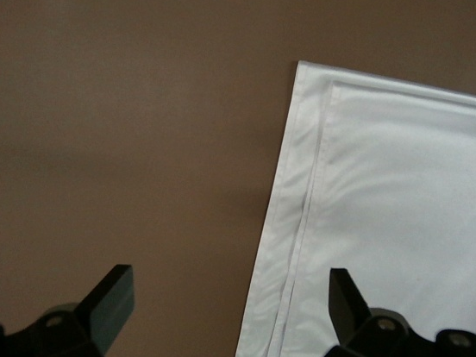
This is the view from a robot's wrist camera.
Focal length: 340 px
Input: How far apart sideways are the gripper tips and the cloth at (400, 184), and in what direction?
Output: 197 mm to the right
Input: State the up/down offset of the cloth from the gripper's pointing line in the tool frame.
Output: 6 mm up
Input: Would the hand remain short of the cloth following a 200 mm forward move along its axis? Reply YES or NO.
Output: YES
